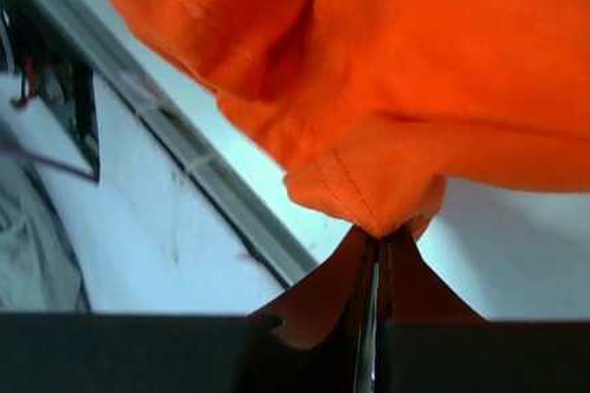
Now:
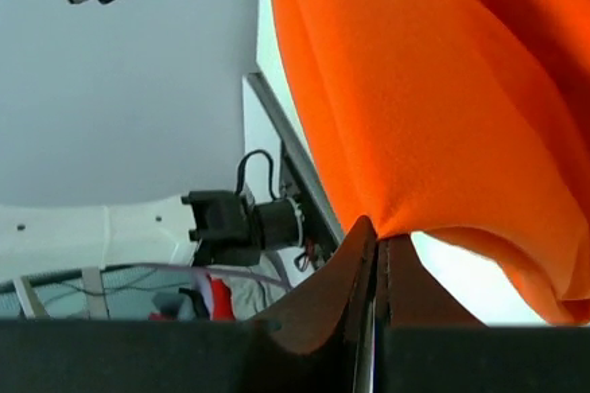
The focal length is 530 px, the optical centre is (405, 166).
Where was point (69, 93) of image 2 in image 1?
out of view
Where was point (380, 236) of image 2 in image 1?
on the gripper
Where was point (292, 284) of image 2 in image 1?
[28, 153]
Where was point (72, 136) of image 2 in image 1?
out of view
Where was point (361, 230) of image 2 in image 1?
on the gripper
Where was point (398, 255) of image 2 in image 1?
on the gripper
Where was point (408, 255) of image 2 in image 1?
on the gripper
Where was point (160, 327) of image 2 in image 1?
on the gripper
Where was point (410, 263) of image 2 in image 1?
on the gripper
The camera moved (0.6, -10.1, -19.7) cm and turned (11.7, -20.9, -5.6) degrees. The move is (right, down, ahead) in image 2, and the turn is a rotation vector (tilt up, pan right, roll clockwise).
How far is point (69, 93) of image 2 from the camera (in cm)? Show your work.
Match in image 1: out of view, so can't triangulate
Depth ≈ 74.3 cm
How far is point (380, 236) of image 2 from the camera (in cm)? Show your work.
Match in image 1: it moves with the camera, so can't triangulate
Depth ≈ 12.4 cm
